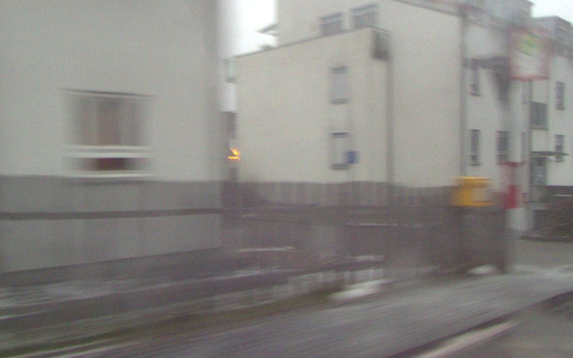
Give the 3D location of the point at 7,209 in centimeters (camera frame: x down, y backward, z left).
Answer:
(21, -369, 203)

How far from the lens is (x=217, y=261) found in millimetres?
7024

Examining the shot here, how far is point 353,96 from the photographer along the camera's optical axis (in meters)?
22.3

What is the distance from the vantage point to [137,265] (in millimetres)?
6811

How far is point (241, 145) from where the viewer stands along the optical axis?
27407mm

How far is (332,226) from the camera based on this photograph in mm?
6133

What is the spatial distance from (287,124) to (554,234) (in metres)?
13.2

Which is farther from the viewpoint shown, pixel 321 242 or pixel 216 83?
pixel 216 83

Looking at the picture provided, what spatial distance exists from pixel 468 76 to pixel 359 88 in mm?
4200

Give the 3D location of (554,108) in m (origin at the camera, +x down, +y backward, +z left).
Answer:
(-3.55, -28.08, -13.94)

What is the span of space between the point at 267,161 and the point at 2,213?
22.5 m

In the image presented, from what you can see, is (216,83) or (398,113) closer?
(216,83)

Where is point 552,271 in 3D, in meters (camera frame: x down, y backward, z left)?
(1.54, -9.32, -4.59)

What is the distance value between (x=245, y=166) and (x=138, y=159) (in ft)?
66.2

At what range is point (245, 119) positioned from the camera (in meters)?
27.1

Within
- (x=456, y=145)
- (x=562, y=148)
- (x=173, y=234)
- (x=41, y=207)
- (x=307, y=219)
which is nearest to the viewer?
(x=41, y=207)

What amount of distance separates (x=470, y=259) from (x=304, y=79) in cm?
1678

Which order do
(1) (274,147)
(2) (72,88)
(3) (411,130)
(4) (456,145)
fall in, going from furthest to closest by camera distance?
(1) (274,147) > (3) (411,130) > (4) (456,145) > (2) (72,88)

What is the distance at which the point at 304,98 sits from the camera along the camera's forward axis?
79.6ft

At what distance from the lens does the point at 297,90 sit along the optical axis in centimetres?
2450

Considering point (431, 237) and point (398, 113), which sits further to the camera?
point (398, 113)

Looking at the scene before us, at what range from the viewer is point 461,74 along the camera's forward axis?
20.6 m

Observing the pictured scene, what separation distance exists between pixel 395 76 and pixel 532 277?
15712mm
